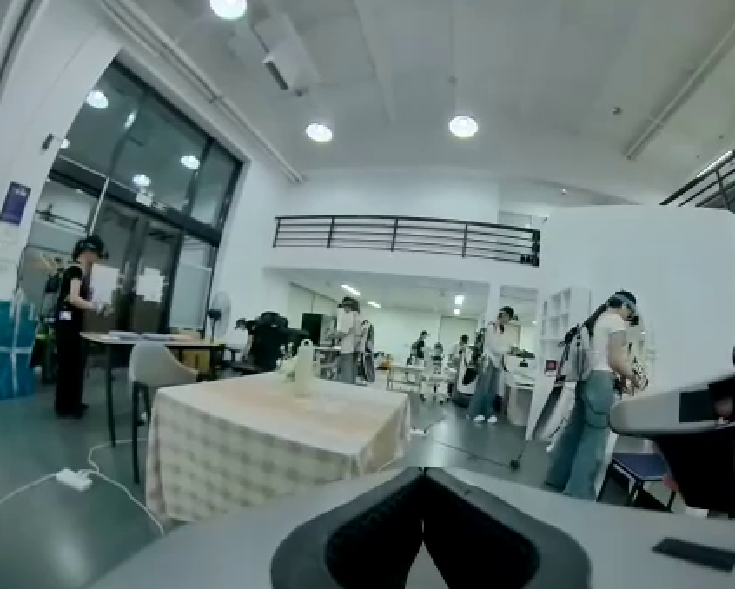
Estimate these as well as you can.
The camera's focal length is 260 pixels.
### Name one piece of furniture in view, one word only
Chair

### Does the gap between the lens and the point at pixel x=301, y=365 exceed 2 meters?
No.

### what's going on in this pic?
Several people with head-mounted gear stand around a large bright indoor space, with a checked-cloth table in front and a railed balcony behind.

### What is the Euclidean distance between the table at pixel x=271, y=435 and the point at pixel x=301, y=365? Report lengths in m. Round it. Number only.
0.41

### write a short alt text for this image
People wearing headgear and backpacks work at tables in a high-ceilinged white room.

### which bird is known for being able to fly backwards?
The hummingbird

